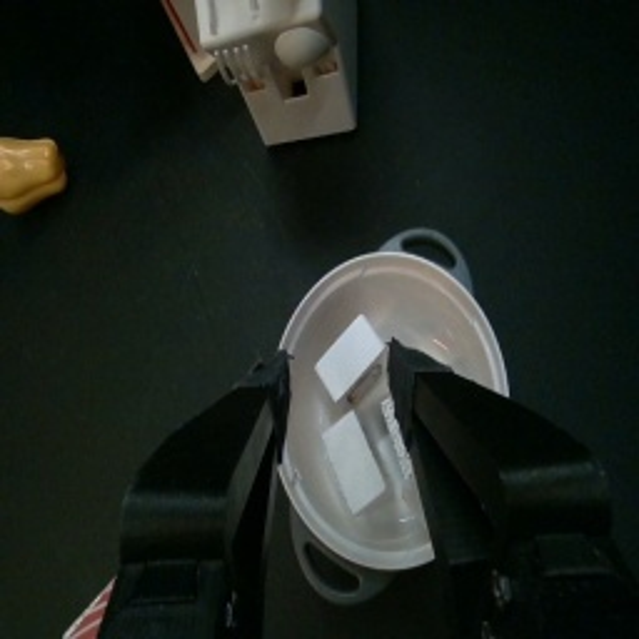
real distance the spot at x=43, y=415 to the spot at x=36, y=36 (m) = 0.33
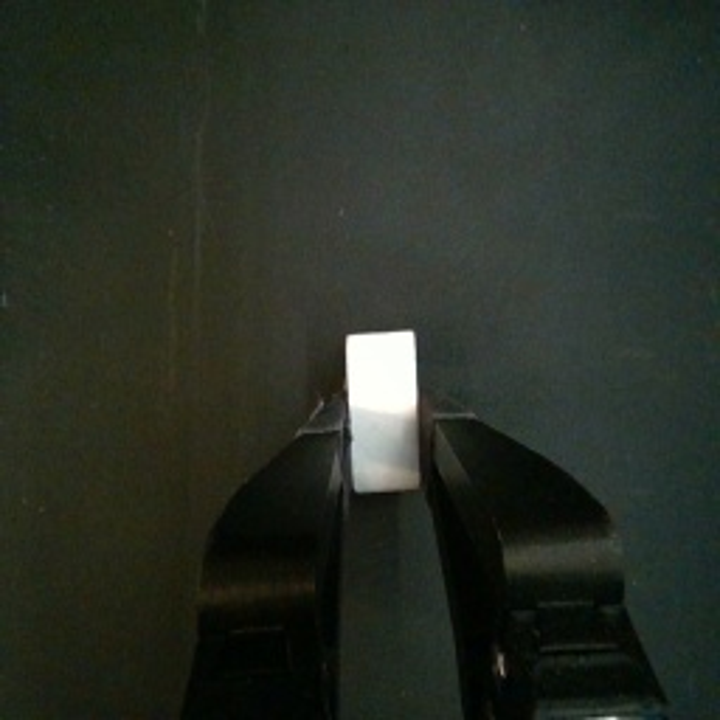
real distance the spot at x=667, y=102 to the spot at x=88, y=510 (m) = 0.25
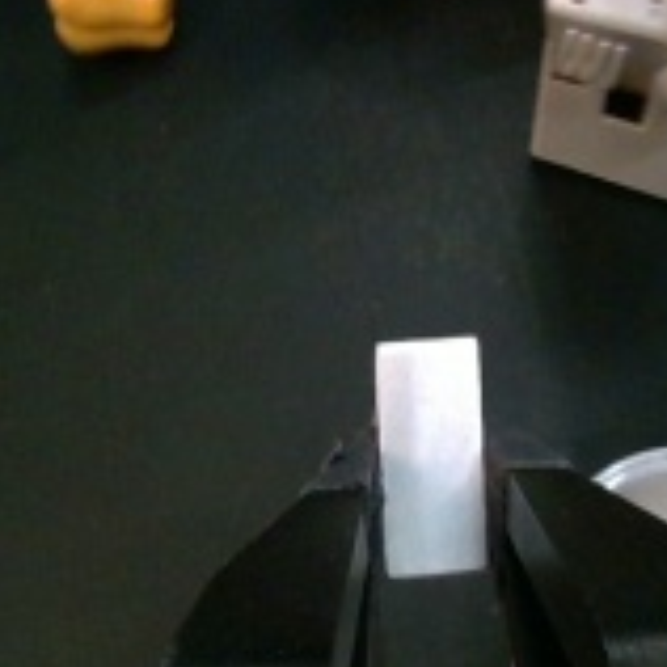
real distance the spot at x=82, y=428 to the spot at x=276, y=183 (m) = 0.12
